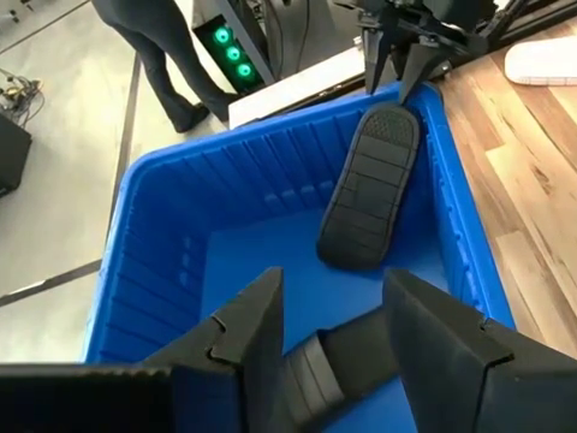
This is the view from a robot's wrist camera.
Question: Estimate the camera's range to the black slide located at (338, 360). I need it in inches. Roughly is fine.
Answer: 20in

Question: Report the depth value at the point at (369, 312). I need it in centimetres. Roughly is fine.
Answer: 54cm

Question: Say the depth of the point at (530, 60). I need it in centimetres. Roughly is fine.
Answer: 61cm

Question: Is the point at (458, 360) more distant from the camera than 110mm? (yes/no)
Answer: no

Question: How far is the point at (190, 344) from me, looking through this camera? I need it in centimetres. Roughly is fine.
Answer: 6cm

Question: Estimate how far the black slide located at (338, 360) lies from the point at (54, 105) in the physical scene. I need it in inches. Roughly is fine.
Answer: 133in

